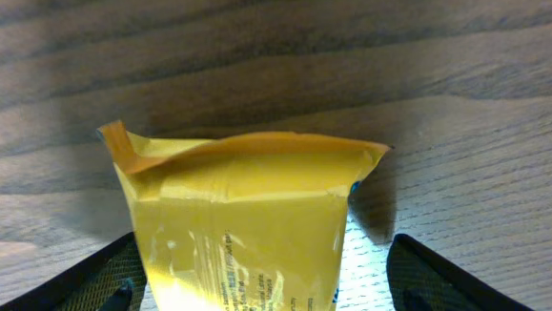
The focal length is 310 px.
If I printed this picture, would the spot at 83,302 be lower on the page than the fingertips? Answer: Yes.
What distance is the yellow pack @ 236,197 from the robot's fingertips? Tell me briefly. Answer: From the end effector fingertips to the yellow pack @ 236,197 it is 0.04 m.
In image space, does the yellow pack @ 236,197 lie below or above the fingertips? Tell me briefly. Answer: The yellow pack @ 236,197 appears above the fingertips in the image.
